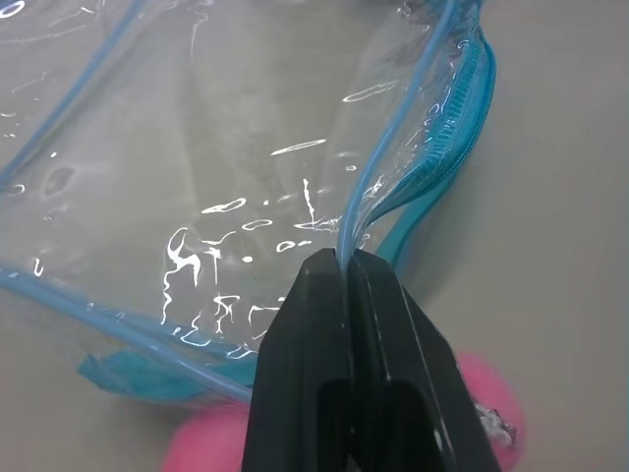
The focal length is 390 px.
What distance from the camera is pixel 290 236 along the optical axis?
0.146 m

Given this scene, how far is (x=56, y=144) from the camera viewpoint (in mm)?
191

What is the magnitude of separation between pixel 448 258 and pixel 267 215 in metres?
0.071

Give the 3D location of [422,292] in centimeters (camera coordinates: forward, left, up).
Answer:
(13.8, -3.8, -2.0)

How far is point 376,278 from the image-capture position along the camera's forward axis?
7.3 cm

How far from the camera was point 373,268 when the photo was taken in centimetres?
7.6

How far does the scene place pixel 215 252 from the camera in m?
0.150

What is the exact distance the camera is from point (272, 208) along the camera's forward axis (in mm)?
158

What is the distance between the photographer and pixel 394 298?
0.069 metres

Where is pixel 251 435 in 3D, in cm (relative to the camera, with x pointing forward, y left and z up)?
(5.6, 0.9, -2.9)

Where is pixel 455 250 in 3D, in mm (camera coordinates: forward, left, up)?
(144, -53, -5)

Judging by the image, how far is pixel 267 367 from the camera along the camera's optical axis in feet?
0.203

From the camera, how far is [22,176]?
0.179 metres
